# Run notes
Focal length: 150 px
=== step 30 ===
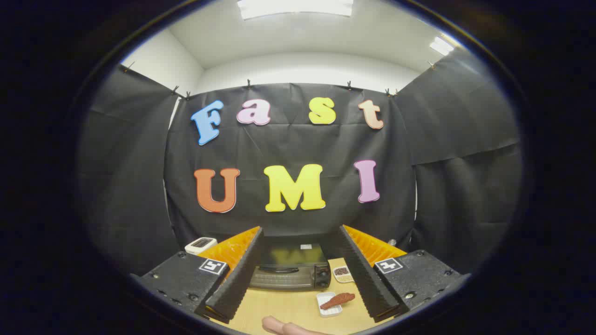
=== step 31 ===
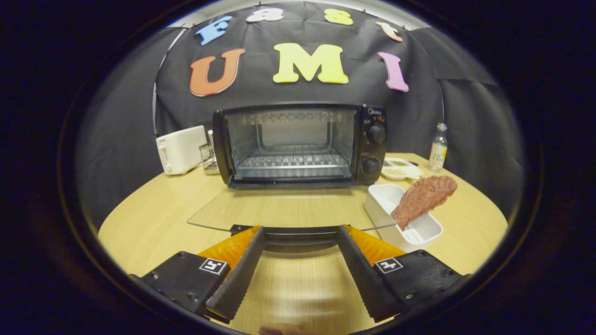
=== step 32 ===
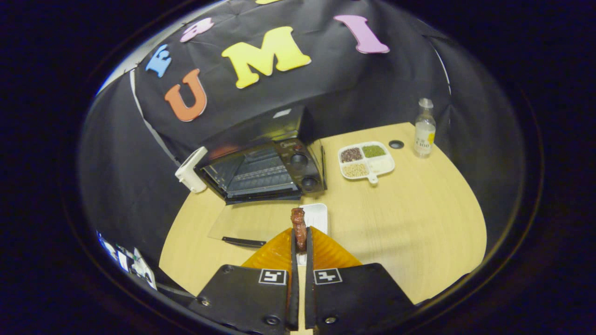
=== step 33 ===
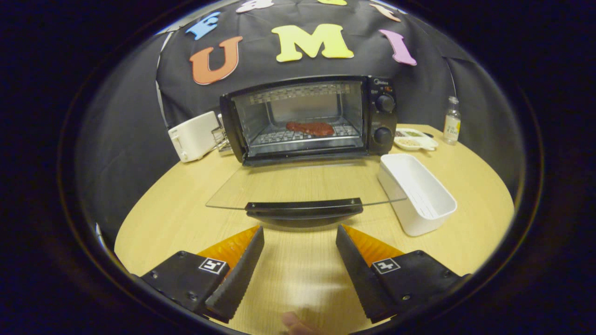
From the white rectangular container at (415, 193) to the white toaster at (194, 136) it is 608 mm.
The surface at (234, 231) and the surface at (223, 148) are 356 mm apart.
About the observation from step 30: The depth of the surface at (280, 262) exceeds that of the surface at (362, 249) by 343 mm.
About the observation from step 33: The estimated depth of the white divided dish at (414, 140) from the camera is 330 mm.
